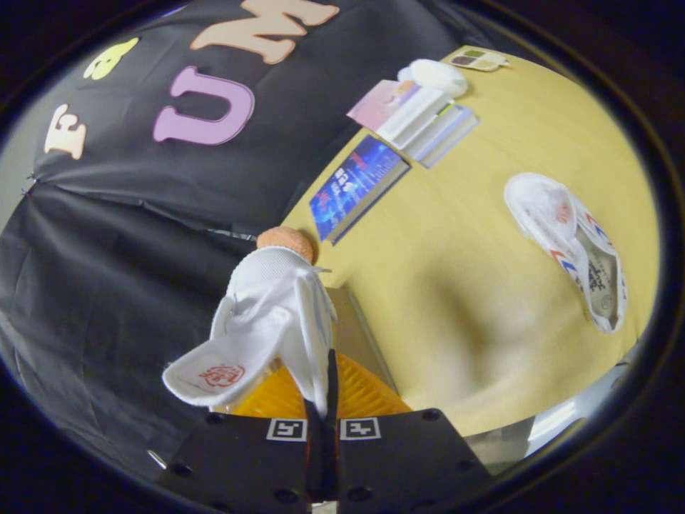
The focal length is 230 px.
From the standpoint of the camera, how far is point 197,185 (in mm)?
718

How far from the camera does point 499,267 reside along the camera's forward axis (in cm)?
26.3

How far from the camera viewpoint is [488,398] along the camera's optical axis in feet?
0.668

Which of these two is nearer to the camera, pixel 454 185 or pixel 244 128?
pixel 454 185

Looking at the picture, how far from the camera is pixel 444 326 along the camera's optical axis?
0.979 ft

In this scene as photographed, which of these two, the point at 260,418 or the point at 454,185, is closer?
the point at 260,418

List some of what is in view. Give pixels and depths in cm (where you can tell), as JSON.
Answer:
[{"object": "glossy blue-covered book", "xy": [354, 188], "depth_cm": 49.1}, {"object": "smooth yellow table", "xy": [468, 286], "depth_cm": 29.1}, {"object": "tongue", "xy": [219, 371]}, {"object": "white mesh sneaker", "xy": [272, 313]}]

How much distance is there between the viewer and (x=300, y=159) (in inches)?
30.15

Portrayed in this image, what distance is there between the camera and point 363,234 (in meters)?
0.486

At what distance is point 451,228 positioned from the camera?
335 mm

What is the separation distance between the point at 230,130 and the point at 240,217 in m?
0.423

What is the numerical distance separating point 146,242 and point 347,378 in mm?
901

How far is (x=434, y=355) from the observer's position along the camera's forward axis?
0.293 m

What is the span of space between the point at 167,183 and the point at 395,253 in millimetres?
847

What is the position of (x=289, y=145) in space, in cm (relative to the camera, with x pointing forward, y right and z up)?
(70.6, -17.4, 44.3)

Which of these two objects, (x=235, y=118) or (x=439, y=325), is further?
(x=235, y=118)

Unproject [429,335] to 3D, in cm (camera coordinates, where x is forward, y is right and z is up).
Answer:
(31.1, 13.1, -13.1)

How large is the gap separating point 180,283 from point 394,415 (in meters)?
0.828
